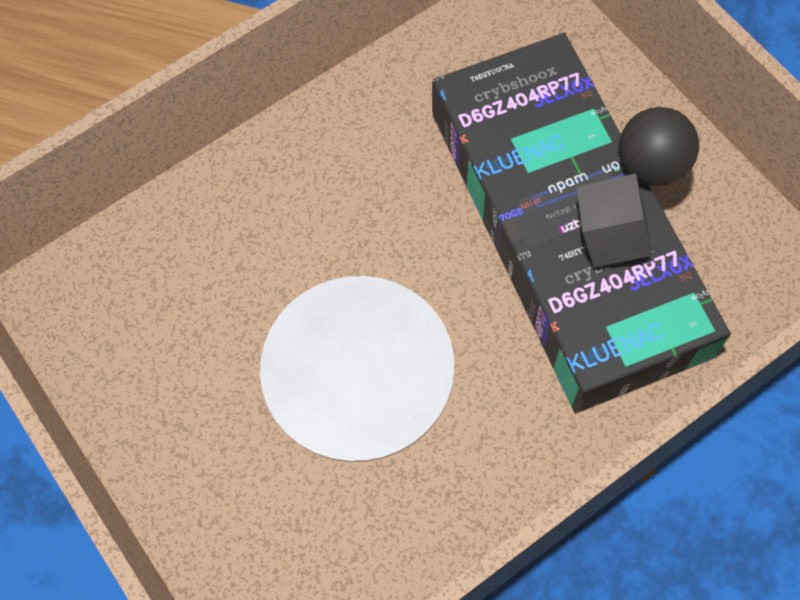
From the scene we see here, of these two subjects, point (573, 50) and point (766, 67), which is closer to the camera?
point (766, 67)

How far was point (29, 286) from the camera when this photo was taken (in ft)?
1.956

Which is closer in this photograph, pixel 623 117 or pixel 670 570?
pixel 670 570

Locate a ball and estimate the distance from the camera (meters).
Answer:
[659, 146], 0.534 meters

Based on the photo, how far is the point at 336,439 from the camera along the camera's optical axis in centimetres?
55.4

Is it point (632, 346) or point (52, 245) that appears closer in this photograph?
point (632, 346)

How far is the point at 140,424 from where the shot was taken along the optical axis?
565mm

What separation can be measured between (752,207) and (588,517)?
19.7cm

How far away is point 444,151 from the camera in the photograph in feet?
2.034

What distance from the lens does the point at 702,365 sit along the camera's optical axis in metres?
0.567

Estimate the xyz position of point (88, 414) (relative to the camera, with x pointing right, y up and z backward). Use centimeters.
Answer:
(-16.1, -5.9, -56.7)

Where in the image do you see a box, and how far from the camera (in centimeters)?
(531, 219), 56.0 centimeters

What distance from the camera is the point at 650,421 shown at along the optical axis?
1.825 feet

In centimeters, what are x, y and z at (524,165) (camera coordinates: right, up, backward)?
(6.5, 7.0, -57.2)

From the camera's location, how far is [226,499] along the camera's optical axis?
0.548 metres

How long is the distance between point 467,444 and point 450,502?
0.031 m

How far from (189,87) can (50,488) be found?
8.60 inches

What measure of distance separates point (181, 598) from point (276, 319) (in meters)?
0.149

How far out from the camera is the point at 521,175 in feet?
1.868
